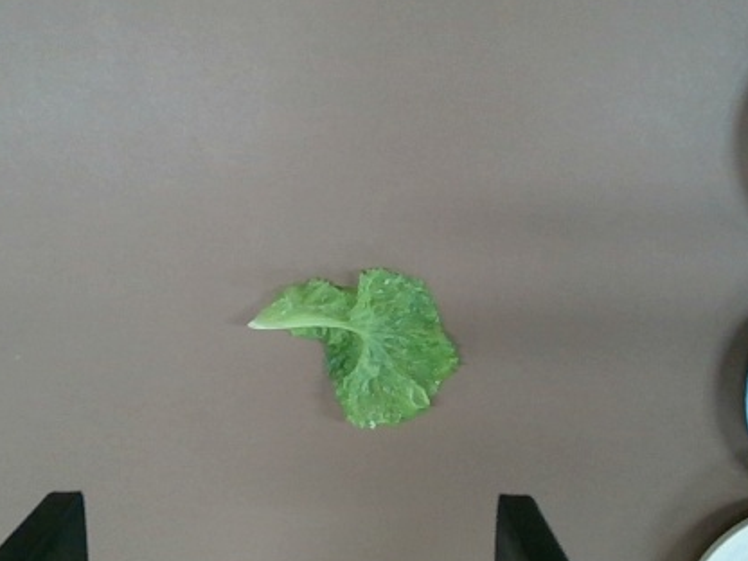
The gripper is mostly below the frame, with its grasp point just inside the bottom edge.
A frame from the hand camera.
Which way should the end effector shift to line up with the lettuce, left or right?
Right.
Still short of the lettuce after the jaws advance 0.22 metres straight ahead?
Yep.
